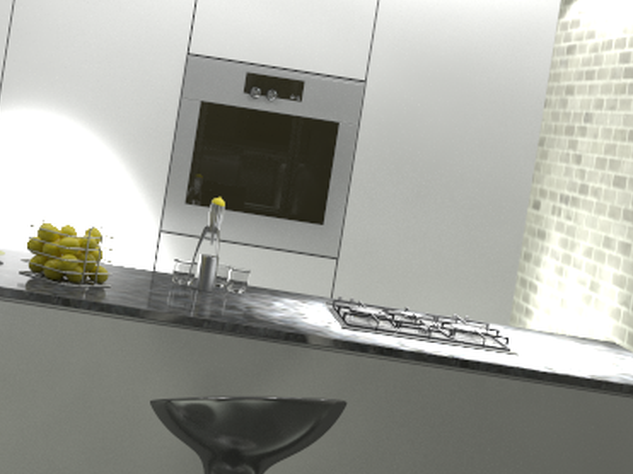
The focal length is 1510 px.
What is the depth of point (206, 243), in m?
4.543
